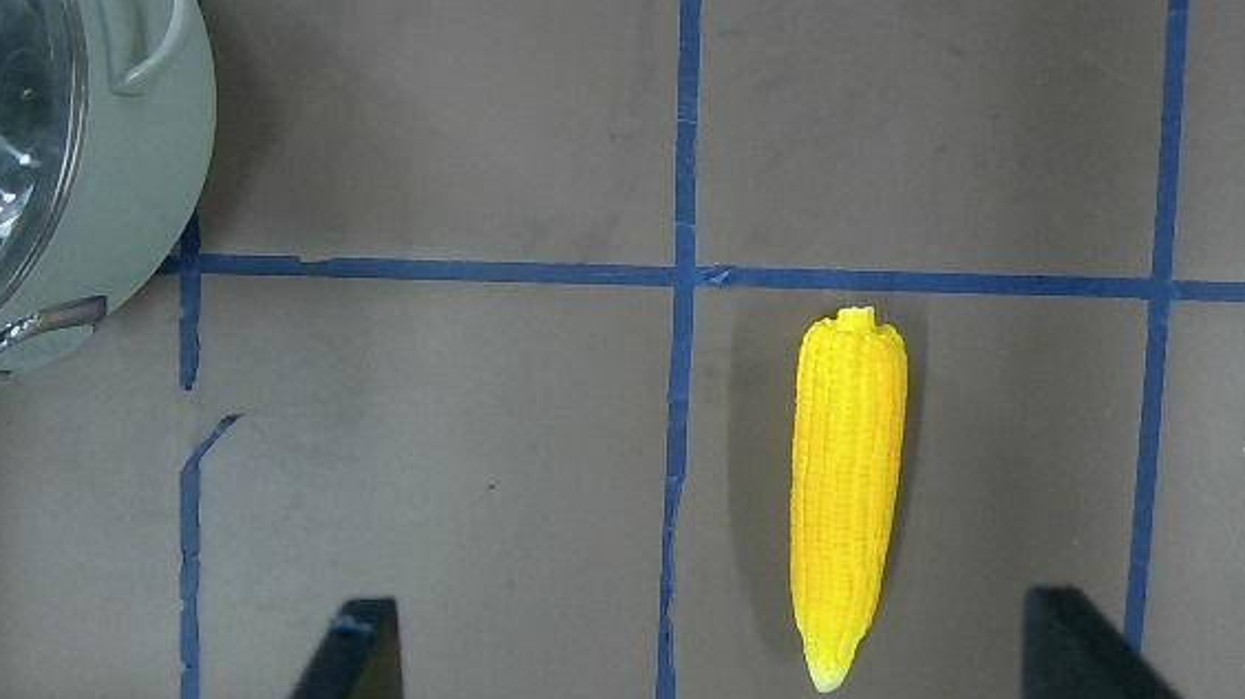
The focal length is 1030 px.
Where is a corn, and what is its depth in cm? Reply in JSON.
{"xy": [853, 367], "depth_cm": 46.4}
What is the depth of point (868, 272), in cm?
50.4
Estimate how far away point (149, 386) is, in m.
0.508
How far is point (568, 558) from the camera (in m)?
0.515
